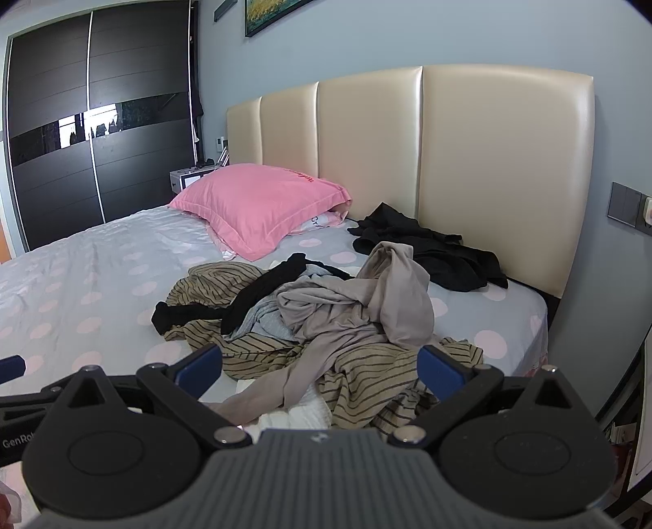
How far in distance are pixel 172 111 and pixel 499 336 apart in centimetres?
250.8

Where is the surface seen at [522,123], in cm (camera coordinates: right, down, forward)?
(44.1, -33.1, 50.3)

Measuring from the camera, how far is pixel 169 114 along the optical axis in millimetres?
1940

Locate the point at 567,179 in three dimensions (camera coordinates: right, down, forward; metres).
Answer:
(0.524, -0.203, 0.470)

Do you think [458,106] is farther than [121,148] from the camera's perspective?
No

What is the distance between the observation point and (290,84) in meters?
1.19

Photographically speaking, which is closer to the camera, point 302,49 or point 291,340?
point 291,340

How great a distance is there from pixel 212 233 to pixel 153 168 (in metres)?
1.52

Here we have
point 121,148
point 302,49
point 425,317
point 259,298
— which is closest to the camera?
point 425,317

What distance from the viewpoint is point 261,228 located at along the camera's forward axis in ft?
2.95

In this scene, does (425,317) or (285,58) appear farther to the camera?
(285,58)

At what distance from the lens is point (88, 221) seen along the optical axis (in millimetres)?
1823

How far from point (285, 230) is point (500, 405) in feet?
2.93

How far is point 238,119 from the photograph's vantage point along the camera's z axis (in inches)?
56.73

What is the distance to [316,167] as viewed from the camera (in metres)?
1.09

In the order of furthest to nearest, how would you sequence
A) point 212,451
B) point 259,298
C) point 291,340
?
1. point 259,298
2. point 291,340
3. point 212,451

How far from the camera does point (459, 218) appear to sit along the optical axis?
2.379 ft

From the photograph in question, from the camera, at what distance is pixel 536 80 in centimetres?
43.1

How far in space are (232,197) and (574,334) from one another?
1148 mm

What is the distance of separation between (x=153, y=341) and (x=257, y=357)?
0.24 m

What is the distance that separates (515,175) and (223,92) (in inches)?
72.33

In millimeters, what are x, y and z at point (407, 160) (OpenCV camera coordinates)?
(239, -316, 783)

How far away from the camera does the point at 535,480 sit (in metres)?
0.04
